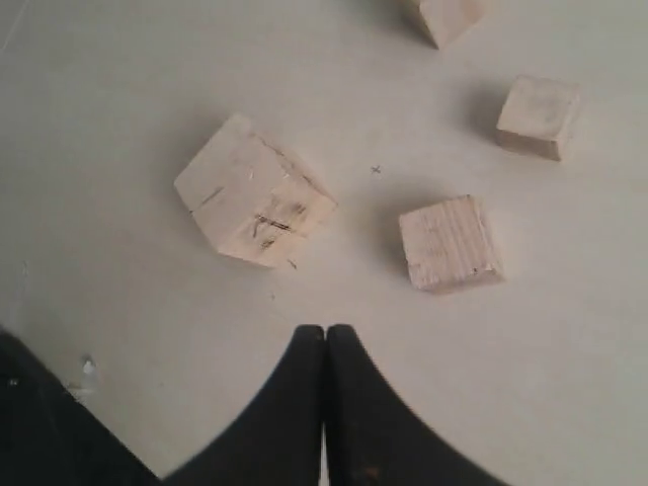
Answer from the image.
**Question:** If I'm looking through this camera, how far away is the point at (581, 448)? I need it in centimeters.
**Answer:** The distance from the camera to the point at (581, 448) is 29.7 centimeters.

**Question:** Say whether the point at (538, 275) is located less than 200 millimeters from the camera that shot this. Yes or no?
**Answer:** No.

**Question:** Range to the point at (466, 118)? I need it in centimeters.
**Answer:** The point at (466, 118) is at a depth of 37.8 centimeters.

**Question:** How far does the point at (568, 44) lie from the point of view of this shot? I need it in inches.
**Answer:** The range from the camera to the point at (568, 44) is 14.0 inches.

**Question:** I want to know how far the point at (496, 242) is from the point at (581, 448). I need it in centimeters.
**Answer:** Going straight from the point at (496, 242) to the point at (581, 448) covers 13.3 centimeters.

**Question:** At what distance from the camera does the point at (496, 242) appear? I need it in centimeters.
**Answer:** The camera is separated from the point at (496, 242) by 34.6 centimeters.

